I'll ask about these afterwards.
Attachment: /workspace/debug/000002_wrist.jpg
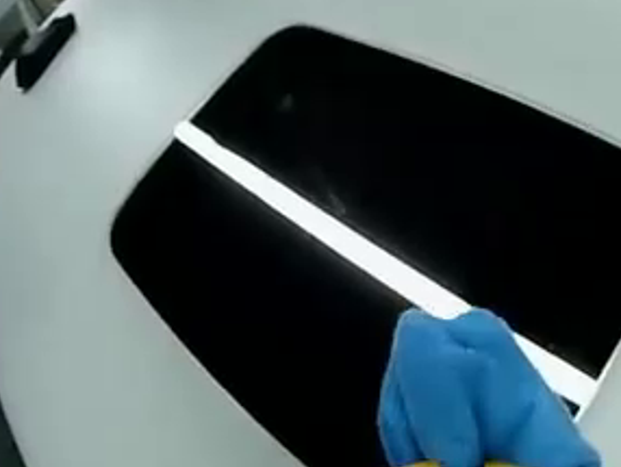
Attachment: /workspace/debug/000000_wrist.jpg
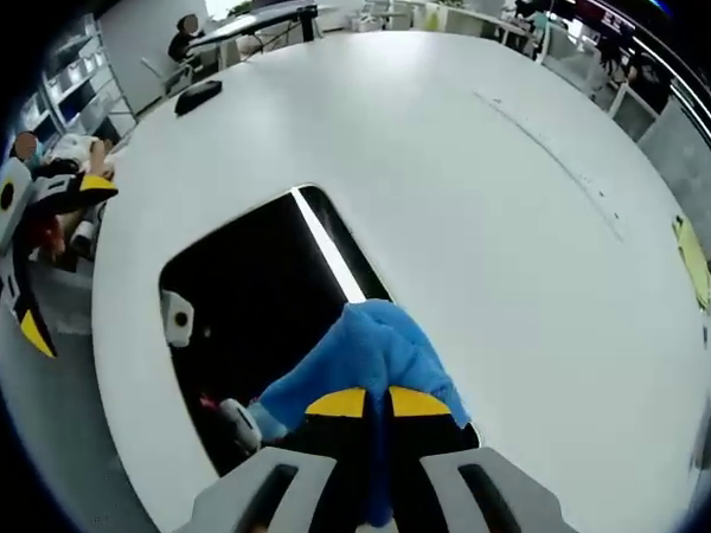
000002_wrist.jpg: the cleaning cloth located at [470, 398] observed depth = 10.9 centimeters.
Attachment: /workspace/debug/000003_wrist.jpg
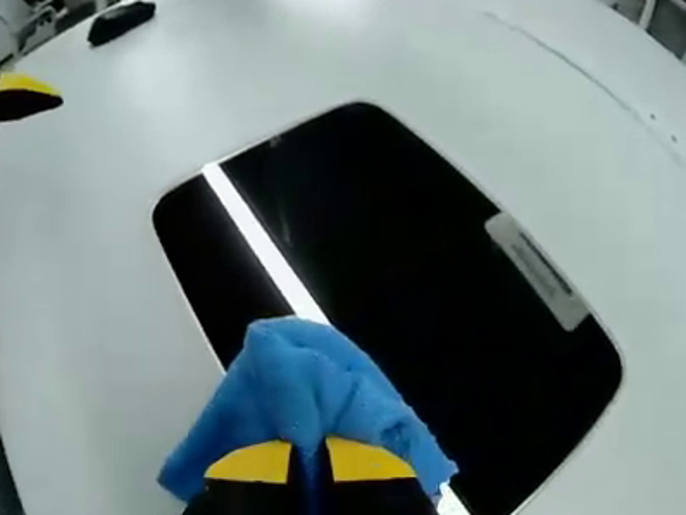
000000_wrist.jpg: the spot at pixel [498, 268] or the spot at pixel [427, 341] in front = The spot at pixel [427, 341].
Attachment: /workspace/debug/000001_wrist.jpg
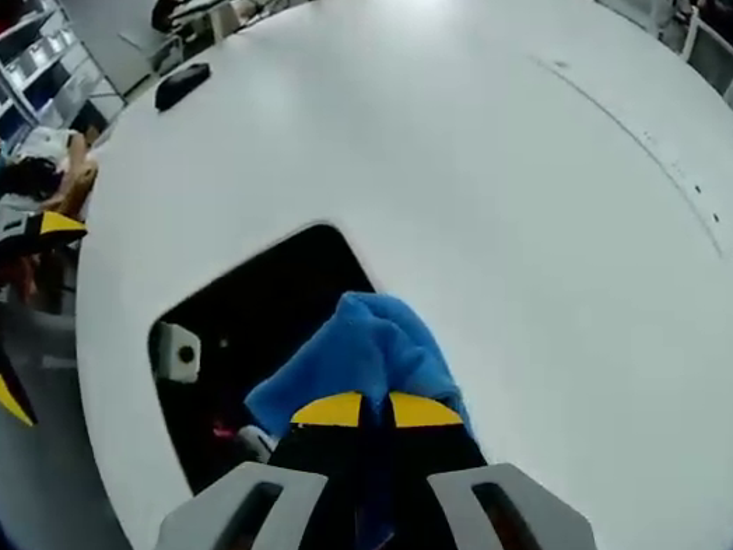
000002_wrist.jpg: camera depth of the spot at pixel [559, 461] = 9.0 centimeters.
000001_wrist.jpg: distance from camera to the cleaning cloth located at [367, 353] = 11.8 centimeters.
